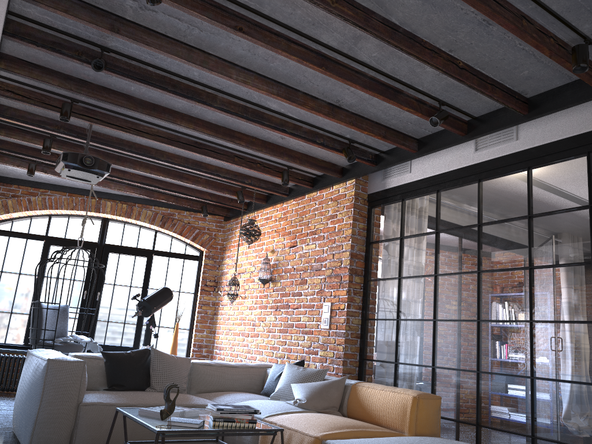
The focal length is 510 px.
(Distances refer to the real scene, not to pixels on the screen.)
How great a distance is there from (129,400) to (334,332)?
1995 mm

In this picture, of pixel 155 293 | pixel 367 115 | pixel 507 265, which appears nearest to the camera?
pixel 507 265

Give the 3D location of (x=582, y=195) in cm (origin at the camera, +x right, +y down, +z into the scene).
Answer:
(191, -20, 342)

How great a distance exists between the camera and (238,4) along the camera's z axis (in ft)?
9.48

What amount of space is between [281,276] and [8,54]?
350cm

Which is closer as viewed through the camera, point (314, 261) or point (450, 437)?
point (450, 437)

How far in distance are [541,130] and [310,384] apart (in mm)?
2637

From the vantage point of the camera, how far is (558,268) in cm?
345

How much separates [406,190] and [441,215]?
0.51m

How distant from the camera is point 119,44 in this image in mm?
3427

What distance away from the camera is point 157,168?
580 centimetres

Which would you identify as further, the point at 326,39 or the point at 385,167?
the point at 385,167

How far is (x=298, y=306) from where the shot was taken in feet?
18.3

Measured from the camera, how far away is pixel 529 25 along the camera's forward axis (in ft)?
9.09

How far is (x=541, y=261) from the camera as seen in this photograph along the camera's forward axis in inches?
140

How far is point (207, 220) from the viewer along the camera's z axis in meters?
7.53

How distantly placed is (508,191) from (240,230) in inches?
124

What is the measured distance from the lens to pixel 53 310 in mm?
5548

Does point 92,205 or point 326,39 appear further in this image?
point 92,205

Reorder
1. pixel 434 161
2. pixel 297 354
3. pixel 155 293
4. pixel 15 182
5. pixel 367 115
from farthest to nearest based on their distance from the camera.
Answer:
pixel 15 182 → pixel 155 293 → pixel 297 354 → pixel 434 161 → pixel 367 115

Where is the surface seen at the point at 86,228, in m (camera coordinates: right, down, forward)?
(-17.45, 0.23, 42.70)

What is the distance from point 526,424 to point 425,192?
2045mm

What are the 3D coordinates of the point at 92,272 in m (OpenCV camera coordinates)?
(-2.86, 0.66, 7.19)
